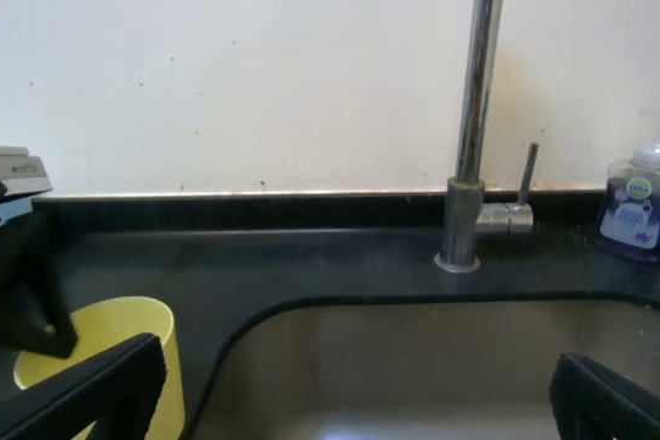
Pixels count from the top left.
the faucet at (472, 135) depth estimate (centimeters): 38
left/right shift for the faucet at (472, 135) (centimeters; use signs: + is right): 10
